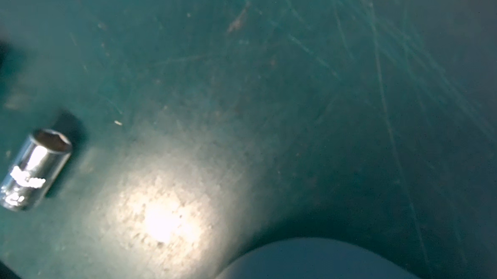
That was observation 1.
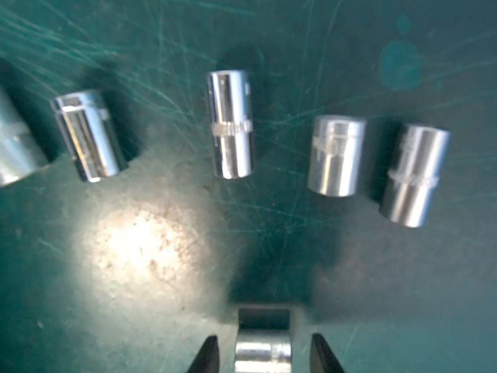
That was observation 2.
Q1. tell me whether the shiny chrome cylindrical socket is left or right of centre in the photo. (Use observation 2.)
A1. right

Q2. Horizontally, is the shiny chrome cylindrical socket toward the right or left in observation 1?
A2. left

